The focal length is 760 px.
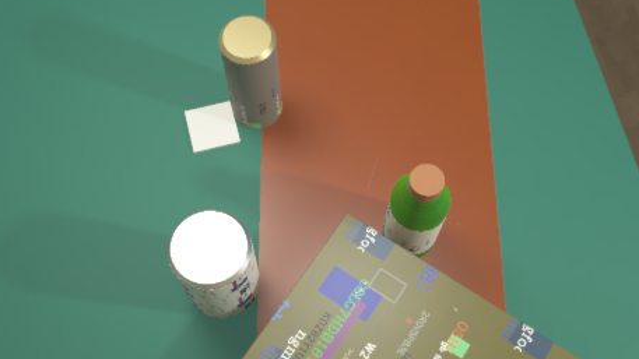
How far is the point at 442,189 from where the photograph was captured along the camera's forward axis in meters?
0.65

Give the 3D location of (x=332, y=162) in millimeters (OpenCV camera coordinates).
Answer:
(13, -17, 808)

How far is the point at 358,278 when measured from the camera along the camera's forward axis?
698 mm

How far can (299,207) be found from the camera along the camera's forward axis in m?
0.79

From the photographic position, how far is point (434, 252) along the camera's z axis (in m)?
0.77

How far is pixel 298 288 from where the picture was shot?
2.276 feet

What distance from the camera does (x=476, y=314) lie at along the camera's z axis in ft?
2.25

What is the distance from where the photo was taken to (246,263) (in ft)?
2.13

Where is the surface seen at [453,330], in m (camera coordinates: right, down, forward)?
(0.121, 0.137, 0.679)

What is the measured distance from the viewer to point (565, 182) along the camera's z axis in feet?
2.62

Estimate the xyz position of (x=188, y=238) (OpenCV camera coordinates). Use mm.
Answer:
(-114, 51, 656)

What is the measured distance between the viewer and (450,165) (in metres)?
0.81
